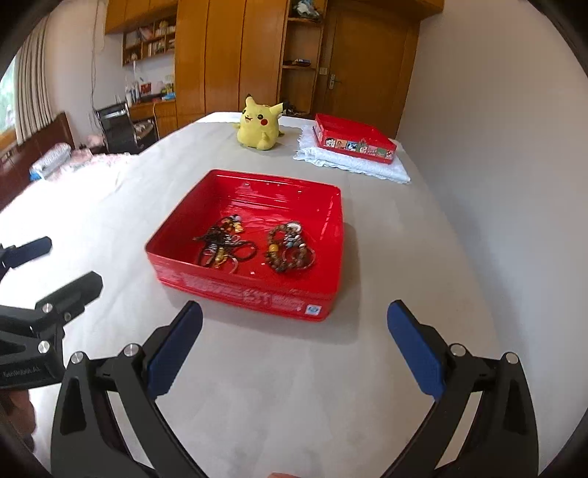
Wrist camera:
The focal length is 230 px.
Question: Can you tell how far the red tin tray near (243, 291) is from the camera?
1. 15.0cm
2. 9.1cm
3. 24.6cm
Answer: 3. 24.6cm

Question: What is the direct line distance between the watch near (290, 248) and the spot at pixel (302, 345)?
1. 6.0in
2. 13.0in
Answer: 1. 6.0in

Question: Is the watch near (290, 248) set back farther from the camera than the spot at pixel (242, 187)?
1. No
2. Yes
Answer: 1. No

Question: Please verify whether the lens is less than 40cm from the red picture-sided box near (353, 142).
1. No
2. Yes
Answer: 1. No

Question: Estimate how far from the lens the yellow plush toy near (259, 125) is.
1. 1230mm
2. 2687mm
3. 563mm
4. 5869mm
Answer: 3. 563mm

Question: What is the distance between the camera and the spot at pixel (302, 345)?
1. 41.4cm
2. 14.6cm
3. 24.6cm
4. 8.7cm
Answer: 3. 24.6cm

